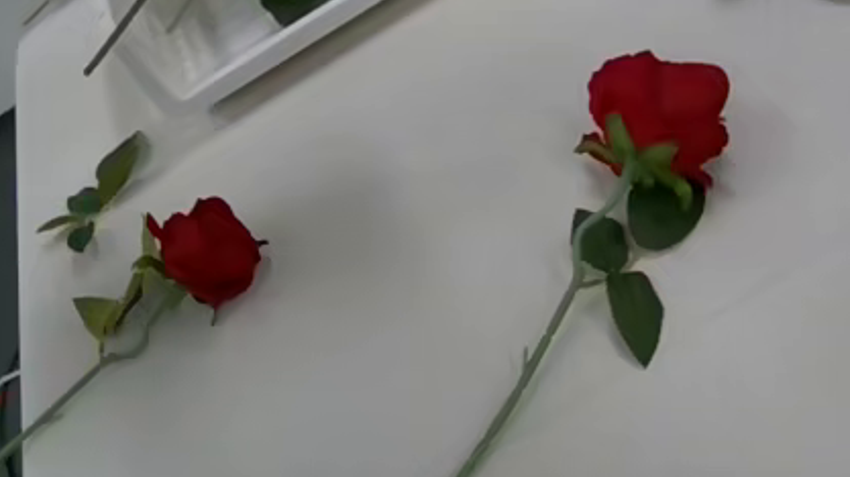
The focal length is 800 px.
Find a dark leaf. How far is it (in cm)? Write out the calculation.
Position in the image: (636, 310)
Edge pixels: (619, 274), (656, 347)
Apparent span = √((656 − 619)² + (347 − 274)²) = 82 px
Physical span ≈ 4.6 cm
Depth = focal length × physical span / apparent span = 800 × 4.6 / 82 = 44.9 cm
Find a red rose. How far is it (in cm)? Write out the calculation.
Position in the image: (208, 251)
Edge pixels: (173, 215), (245, 290)
Apparent span = √((245 − 173)² + (290 − 215)²) = 104 px
Physical span ≈ 7.4 cm
Depth = focal length × physical span / apparent span = 800 × 7.4 / 104 = 56.9 cm
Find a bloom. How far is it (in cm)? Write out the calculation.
Position in the image: (653, 102)
Edge pixels: (590, 100), (726, 128)
Apparent span = √((726 − 590)² + (128 − 100)²) = 139 px
Physical span ≈ 7.9 cm
Depth = focal length × physical span / apparent span = 800 × 7.9 / 139 = 45.5 cm
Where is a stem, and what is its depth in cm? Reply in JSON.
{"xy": [488, 443], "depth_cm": 43.2}
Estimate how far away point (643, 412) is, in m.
0.411
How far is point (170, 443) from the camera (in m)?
0.528
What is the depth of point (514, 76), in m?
0.618
